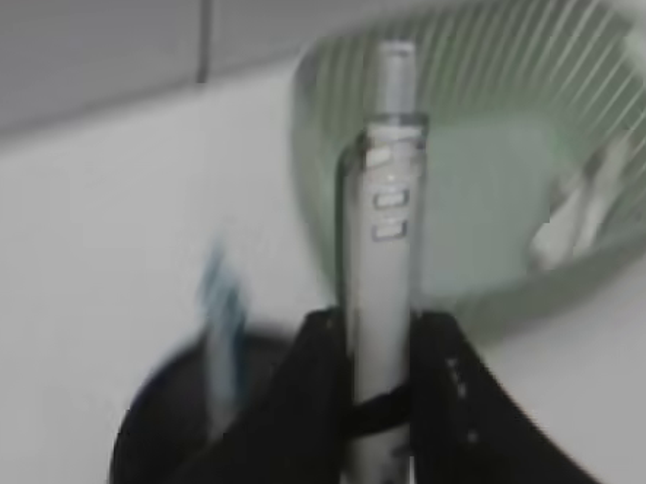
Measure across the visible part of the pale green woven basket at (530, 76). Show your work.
True span ~ 18.0 cm
Opposite edges: (461, 2), (556, 306)
Apparent span = sqrt((556 - 461)**2 + (306 - 2)**2) = 318 px
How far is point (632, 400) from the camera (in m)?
0.379
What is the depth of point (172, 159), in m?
0.419
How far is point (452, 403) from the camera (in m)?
0.088
